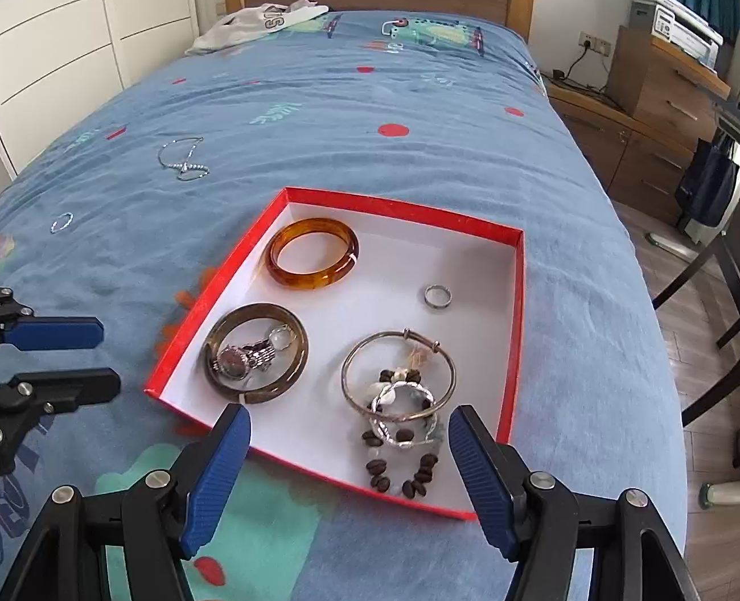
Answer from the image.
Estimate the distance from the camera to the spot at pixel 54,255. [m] 0.299
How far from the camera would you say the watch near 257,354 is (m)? 0.222
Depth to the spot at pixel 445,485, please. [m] 0.169
